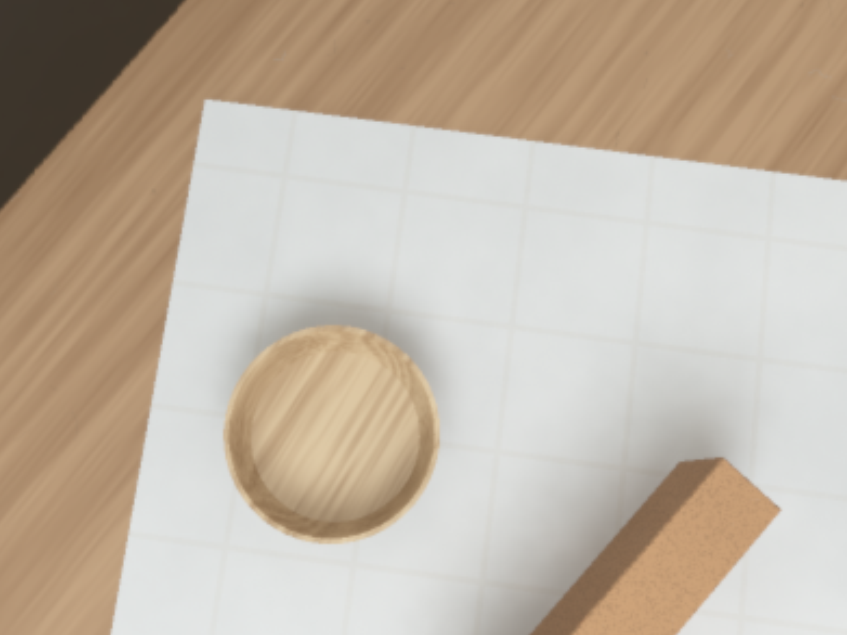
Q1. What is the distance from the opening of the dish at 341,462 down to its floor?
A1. 1.0 inches

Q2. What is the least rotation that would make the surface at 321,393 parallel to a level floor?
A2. 0°

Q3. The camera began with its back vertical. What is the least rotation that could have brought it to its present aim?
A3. 81°

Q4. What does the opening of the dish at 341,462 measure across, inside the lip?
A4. 3.6 inches

